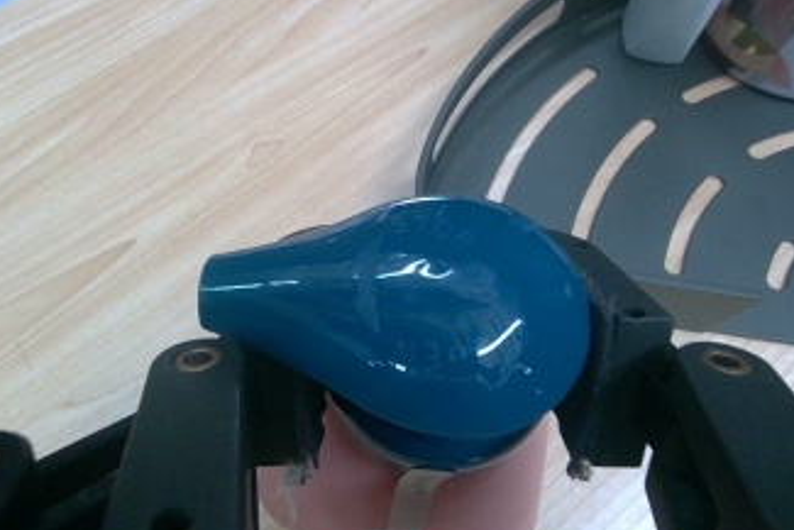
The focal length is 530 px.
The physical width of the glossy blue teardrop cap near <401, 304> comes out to 48 mm.
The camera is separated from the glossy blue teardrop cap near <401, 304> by 74 mm.
